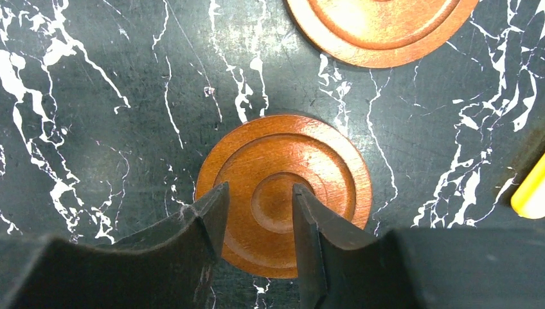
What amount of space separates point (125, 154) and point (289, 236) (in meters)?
0.115

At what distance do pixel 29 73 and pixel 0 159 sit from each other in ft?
0.191

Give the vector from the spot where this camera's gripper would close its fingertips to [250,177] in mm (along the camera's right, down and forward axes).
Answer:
(-6, -6, 19)

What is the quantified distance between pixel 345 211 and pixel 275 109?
0.077 metres

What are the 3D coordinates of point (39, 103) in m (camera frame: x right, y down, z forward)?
(-0.138, -0.032, 0.163)

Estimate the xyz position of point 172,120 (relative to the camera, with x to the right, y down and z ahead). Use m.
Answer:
(-0.061, -0.022, 0.168)

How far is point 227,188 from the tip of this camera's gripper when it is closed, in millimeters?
18

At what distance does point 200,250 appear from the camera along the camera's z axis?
3.62 inches

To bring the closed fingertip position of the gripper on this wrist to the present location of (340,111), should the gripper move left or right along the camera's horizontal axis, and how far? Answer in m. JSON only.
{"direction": "right", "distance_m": 0.049}

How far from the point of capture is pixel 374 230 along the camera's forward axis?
0.629 ft

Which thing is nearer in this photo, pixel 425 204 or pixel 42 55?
pixel 42 55

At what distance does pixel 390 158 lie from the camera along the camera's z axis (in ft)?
0.586

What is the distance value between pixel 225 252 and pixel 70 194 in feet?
0.351

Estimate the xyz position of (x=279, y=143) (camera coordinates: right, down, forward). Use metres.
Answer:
(0.004, -0.008, 0.163)

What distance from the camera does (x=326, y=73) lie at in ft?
0.537

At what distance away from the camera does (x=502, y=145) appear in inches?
7.03

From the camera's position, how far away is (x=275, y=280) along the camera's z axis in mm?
201

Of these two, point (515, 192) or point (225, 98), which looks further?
point (515, 192)

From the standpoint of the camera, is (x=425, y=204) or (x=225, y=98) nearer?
(x=225, y=98)

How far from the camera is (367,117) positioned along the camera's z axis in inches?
6.74

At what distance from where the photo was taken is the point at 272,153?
0.540ft

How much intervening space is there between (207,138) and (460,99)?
15.8 centimetres

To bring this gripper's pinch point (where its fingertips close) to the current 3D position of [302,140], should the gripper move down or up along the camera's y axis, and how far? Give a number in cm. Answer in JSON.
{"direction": "up", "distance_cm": 2.8}

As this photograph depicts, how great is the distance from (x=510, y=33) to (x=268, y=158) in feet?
0.520

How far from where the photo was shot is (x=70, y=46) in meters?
0.155
